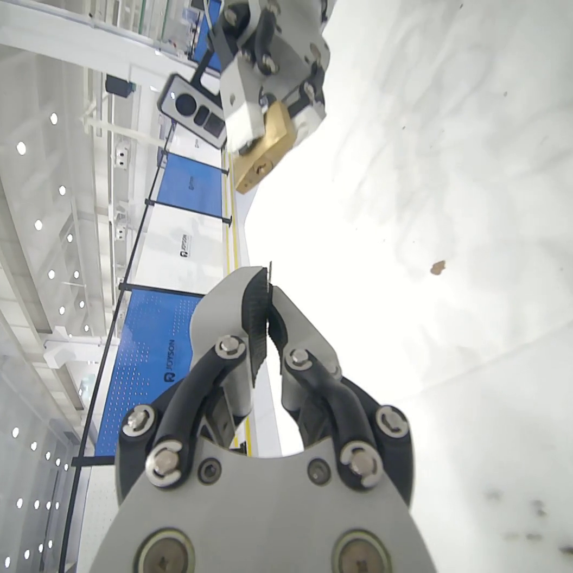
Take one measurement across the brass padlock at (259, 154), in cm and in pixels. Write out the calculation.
Real size ≈ 4.8 cm
Endpoints: (235, 189), (289, 115)
Apparent size = sqrt((289 - 235)^2 + (189 - 115)^2) = 92 px
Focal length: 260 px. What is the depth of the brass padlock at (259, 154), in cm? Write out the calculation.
Distance from the camera = focal length * real size / apparent size = 260 * 4.8 / 92 = 13.6 cm
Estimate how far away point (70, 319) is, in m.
5.315
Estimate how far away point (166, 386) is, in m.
2.044
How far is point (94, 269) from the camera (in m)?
5.408
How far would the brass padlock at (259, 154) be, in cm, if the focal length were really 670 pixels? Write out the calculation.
Distance from the camera = focal length * real size / apparent size = 670 * 4.8 / 92 = 35.0 cm
